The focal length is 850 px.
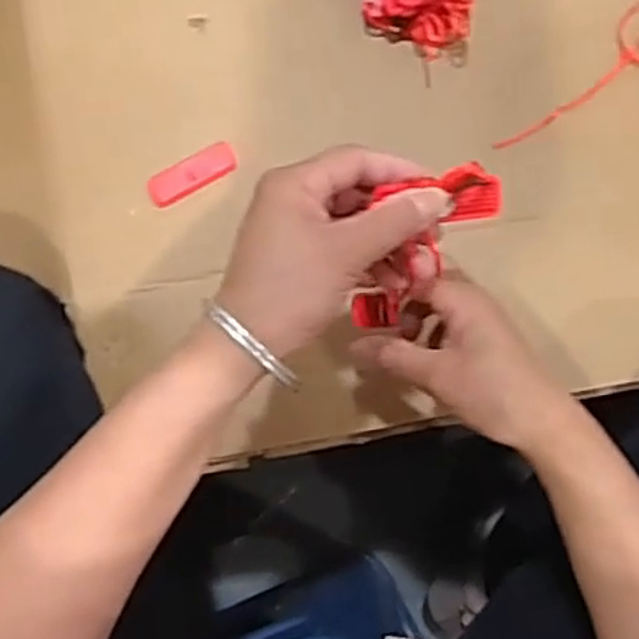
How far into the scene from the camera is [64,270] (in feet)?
1.857

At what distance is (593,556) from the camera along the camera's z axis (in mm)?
421

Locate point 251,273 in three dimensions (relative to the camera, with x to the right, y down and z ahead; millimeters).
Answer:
(-29, -20, 360)

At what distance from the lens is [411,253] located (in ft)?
1.317

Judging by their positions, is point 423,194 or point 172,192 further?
point 172,192

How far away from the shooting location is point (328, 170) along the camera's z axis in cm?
37.8

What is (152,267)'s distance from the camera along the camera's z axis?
56.3 cm

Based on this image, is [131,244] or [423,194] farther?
[131,244]

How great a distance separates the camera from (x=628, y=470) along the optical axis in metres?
0.428

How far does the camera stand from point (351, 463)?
37.60 inches

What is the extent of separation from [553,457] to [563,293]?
16.3cm

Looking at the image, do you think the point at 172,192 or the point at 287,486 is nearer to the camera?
the point at 172,192

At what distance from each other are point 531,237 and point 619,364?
0.332 ft

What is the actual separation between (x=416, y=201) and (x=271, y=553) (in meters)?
0.659

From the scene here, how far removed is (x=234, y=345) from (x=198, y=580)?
631mm

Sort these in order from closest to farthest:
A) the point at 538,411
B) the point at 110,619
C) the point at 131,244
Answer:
the point at 110,619 → the point at 538,411 → the point at 131,244

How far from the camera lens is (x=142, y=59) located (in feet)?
1.918

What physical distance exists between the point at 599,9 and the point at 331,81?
0.626ft

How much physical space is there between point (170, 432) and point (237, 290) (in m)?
0.066

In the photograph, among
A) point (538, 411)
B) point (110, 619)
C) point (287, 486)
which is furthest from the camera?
point (287, 486)

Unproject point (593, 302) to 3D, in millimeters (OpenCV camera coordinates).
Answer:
(182, -11, 558)

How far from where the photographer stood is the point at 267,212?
0.366 m

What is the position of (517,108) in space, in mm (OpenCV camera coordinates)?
(133, -142, 571)
